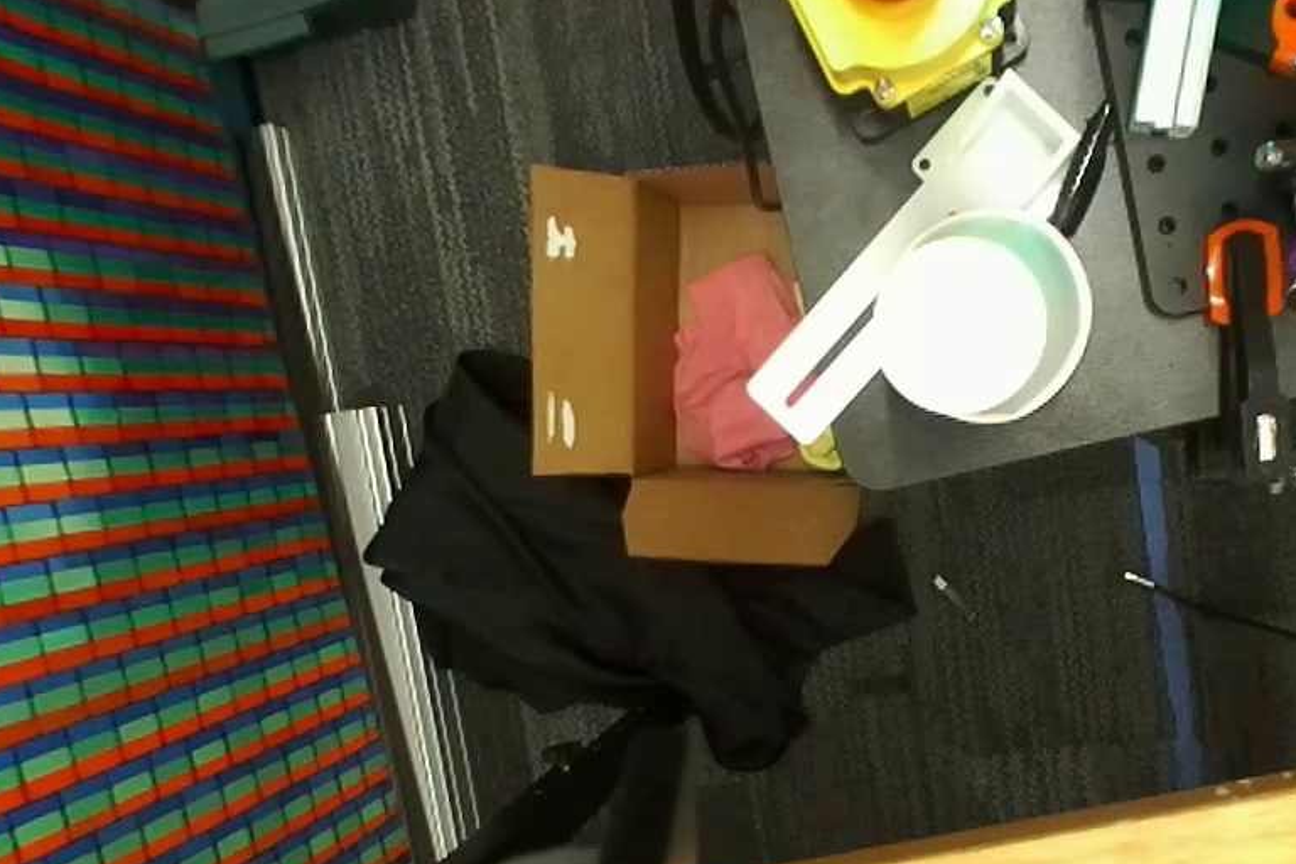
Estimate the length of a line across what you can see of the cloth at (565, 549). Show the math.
Real size ≈ 48.4 cm
Opposite edges: (407, 478), (812, 660)
Size in pixels = √((812 - 407)² + (660 - 478)²) = 444 px
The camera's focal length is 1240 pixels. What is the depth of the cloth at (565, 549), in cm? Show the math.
Depth = focal length · real size / size in pixels = 1240 · 48.4 / 444 = 135.2 cm
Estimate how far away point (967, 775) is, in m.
1.43
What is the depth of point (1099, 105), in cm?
51.5
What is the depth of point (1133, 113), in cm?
50.7
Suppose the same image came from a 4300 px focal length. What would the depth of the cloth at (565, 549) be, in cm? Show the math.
Depth = focal length · real size / size in pixels = 4300 · 48.4 / 444 = 468.7 cm
